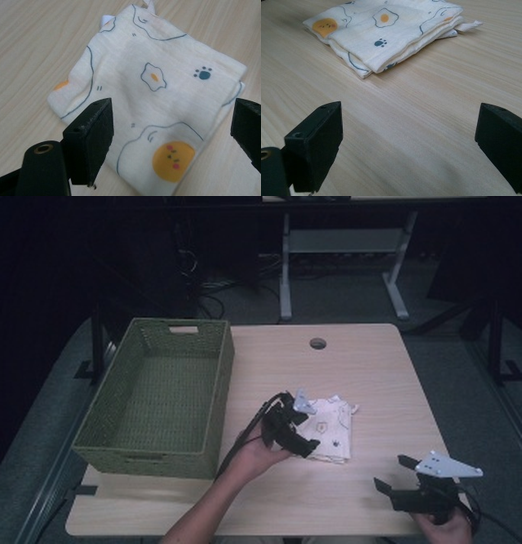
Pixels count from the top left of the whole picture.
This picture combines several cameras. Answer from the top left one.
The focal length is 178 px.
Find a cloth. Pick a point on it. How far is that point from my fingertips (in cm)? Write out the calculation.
Where the fingertips would meet: pixel (172, 109), depth ≈ 11.4 cm
Cloth: pixel (156, 94), depth ≈ 17.5 cm
Forward = object depth - fingertip depth = 17.5 - 11.4 = 6.1 cm
Right of the fingertips ≈ -1.1 cm
Down from the fingertips ≈ -1.1 cm
Straight-line distance = √(forward² + right² + down²) = √(6.1² + (-1.1)² + (-1.1)²) = 6.3 cm
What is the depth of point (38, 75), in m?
0.193
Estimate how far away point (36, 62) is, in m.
0.200
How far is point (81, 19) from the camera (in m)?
0.223
